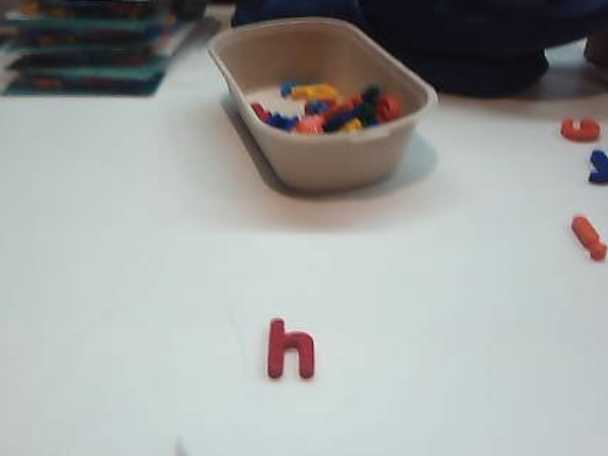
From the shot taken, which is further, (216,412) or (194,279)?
(194,279)

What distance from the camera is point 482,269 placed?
0.341 m

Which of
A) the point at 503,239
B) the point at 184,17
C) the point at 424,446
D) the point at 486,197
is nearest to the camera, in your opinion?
the point at 424,446

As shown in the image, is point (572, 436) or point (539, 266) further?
point (539, 266)

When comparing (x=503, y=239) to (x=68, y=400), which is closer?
(x=68, y=400)

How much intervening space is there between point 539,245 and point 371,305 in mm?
103

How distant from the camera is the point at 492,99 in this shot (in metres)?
0.500

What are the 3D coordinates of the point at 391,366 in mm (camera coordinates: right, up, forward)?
(38, -60, 288)

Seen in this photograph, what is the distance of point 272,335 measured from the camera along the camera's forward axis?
29.5cm

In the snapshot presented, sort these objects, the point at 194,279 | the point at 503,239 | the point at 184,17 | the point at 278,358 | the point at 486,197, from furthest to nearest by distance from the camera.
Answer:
1. the point at 184,17
2. the point at 486,197
3. the point at 503,239
4. the point at 194,279
5. the point at 278,358

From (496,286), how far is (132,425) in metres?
0.185

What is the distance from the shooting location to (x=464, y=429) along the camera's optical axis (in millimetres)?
261

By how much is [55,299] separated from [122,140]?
0.555 ft

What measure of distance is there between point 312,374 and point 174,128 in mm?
254

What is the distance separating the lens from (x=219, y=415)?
265 millimetres

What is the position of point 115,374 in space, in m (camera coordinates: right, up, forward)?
(-0.083, -0.065, 0.283)

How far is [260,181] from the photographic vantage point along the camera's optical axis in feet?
1.351

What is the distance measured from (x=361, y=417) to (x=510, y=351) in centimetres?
7.7

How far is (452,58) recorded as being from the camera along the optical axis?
1.617 feet

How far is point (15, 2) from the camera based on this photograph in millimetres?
564

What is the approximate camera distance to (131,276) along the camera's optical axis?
1.105ft

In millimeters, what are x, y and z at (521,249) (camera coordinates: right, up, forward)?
(114, -11, 355)

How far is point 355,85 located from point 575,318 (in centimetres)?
24.5
